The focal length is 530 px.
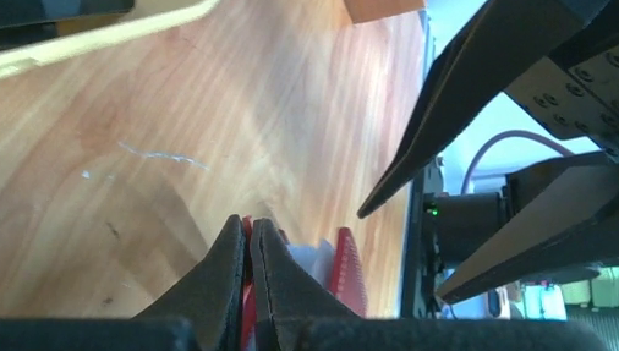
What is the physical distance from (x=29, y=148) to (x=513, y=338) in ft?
0.373

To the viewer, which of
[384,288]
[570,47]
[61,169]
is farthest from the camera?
[384,288]

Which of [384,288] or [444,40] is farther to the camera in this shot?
[444,40]

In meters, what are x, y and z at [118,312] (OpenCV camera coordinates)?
(-0.051, 0.036, 0.137)

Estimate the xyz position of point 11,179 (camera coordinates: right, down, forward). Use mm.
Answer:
(-66, 1, 111)

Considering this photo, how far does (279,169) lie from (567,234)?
4.46 inches

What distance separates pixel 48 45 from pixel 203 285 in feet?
0.155

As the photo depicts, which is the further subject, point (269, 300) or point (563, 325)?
point (269, 300)

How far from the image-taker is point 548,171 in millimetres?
405

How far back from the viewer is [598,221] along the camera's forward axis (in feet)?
0.564

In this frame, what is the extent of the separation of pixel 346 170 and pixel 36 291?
22.0 centimetres

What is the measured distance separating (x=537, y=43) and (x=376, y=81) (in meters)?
0.258

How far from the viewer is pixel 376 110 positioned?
39.2 cm

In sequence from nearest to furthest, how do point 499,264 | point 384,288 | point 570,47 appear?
point 570,47 → point 499,264 → point 384,288

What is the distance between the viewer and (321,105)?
11.47 inches

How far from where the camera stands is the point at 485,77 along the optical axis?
0.545ft

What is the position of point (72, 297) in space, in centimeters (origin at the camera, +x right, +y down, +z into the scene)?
(-5.8, 3.0, 12.4)

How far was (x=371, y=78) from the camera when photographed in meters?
0.388

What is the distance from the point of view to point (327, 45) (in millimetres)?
311

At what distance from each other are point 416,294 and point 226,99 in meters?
0.264

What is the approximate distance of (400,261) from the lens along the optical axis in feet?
1.333

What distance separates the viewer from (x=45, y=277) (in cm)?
11.7

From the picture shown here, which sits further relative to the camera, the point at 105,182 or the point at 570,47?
the point at 570,47
